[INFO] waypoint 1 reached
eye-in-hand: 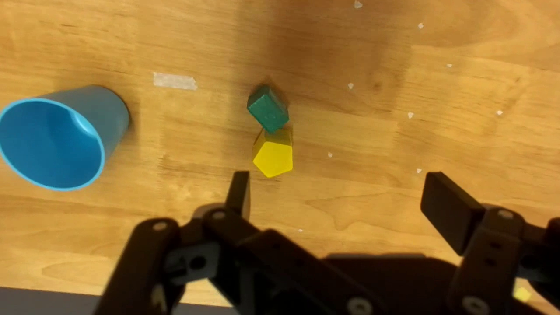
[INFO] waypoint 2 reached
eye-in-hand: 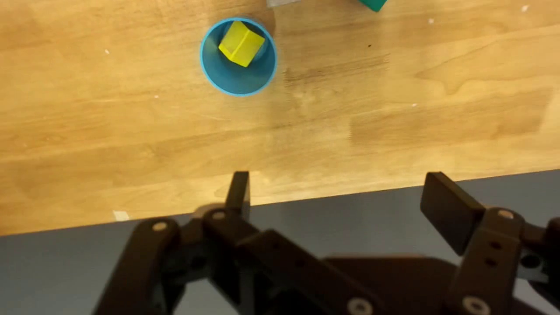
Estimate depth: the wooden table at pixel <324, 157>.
48 centimeters
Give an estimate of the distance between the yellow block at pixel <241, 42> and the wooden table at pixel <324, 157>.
21 centimeters
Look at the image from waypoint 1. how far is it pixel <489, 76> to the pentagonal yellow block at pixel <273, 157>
23 centimeters
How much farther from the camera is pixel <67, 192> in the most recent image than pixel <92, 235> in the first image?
15 centimeters
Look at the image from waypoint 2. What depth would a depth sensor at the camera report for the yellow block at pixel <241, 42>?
35 centimeters
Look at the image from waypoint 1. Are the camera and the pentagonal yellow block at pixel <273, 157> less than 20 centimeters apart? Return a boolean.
false
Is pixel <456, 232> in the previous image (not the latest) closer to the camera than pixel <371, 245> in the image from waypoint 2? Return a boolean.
true
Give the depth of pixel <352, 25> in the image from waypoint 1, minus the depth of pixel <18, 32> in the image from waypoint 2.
-10 centimeters
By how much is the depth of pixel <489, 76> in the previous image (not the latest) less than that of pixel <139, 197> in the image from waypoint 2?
21 centimeters
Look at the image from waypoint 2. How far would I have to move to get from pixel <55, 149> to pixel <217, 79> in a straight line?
30 centimeters
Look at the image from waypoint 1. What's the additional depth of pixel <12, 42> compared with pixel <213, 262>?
18 centimeters
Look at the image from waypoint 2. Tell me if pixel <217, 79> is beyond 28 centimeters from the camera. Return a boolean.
true
